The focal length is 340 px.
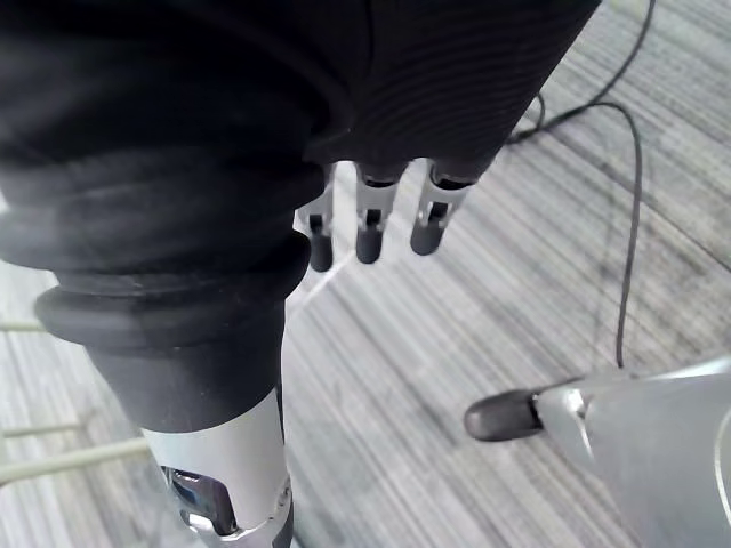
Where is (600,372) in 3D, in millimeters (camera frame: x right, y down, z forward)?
(346, 123, 489)

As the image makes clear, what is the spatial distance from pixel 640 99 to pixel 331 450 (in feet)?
2.52

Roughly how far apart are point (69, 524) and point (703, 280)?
1724mm

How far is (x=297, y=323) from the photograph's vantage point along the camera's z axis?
0.73 meters

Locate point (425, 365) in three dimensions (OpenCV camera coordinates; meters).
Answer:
(0.120, 0.139, 0.598)

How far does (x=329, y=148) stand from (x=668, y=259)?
0.58m

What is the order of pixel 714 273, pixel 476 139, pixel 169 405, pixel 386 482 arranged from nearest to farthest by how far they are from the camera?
pixel 169 405 → pixel 476 139 → pixel 714 273 → pixel 386 482

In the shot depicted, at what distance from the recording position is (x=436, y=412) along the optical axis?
58.2 cm

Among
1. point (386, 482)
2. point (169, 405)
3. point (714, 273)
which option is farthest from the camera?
point (386, 482)

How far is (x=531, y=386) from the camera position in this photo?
0.52 meters

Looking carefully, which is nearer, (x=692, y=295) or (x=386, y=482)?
(x=692, y=295)

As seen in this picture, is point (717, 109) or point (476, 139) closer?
point (476, 139)

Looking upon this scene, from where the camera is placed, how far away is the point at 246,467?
2.98 inches

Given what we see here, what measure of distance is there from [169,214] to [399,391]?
1.997ft

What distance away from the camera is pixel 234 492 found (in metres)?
0.07

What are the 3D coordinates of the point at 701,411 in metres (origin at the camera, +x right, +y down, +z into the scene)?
(0.157, 0.057, 0.154)

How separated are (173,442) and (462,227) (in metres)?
0.58

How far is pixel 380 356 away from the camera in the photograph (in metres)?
0.64

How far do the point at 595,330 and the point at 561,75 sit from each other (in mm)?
397

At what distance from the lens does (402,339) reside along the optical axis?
24.47 inches

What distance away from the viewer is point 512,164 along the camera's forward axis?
22.20 inches

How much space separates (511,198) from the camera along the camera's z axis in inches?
22.09

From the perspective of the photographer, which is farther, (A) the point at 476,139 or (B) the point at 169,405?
(A) the point at 476,139
